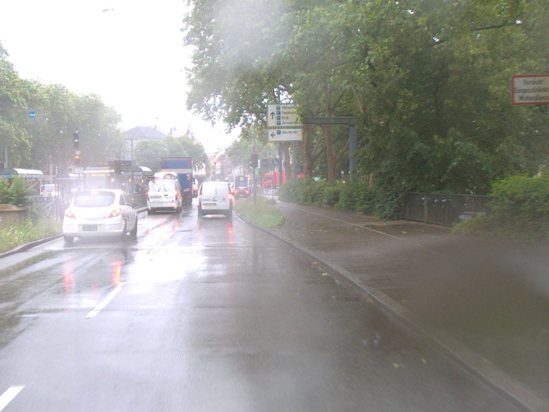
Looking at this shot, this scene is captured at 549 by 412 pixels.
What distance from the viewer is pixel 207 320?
806 cm

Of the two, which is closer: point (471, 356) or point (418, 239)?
point (471, 356)

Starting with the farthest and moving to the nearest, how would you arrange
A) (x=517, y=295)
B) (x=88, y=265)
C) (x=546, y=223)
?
(x=88, y=265) → (x=546, y=223) → (x=517, y=295)

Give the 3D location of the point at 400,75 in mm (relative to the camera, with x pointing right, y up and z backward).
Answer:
(4249, 4216, -23469)

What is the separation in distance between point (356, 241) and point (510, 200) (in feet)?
12.4

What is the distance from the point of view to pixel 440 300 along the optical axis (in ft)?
29.9

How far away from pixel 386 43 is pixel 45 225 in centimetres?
1197

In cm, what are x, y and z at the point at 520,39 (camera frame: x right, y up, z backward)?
(1005, 652, -2868)

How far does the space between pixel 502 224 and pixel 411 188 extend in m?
7.64

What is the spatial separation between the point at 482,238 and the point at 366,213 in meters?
13.2

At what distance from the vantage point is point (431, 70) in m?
24.3

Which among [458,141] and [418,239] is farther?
[458,141]

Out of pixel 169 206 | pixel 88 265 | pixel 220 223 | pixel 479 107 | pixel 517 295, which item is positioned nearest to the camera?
pixel 517 295

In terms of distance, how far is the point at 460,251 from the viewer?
1459 centimetres

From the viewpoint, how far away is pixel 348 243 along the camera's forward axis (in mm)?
17119

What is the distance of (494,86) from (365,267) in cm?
1272

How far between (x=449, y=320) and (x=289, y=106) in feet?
95.8

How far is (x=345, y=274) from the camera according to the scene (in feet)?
39.9

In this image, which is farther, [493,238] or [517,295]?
[493,238]

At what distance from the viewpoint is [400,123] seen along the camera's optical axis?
940 inches

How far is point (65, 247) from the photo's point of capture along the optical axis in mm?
17996

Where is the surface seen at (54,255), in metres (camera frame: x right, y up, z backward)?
(-6.53, -1.40, -20.24)

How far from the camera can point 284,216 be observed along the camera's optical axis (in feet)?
98.8
